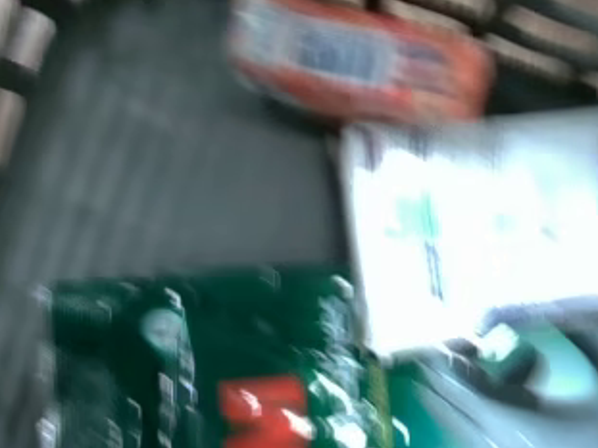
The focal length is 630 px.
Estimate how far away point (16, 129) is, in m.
0.226
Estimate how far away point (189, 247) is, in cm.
23.3
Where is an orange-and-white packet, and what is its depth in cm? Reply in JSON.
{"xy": [358, 66], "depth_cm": 17.9}
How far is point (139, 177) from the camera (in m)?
0.235
